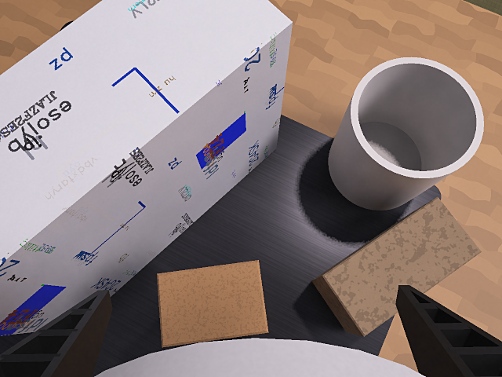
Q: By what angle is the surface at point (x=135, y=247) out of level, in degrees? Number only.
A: 90
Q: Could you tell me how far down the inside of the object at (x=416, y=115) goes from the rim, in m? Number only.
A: 0.072
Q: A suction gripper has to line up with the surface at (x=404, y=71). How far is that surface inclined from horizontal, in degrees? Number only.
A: 90
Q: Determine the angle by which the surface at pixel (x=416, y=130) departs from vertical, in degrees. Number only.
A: 1
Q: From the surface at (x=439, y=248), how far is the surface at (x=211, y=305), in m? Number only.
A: 0.136
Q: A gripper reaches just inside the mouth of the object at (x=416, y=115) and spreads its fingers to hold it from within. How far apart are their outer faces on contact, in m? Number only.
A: 0.061
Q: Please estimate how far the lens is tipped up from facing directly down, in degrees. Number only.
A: 16
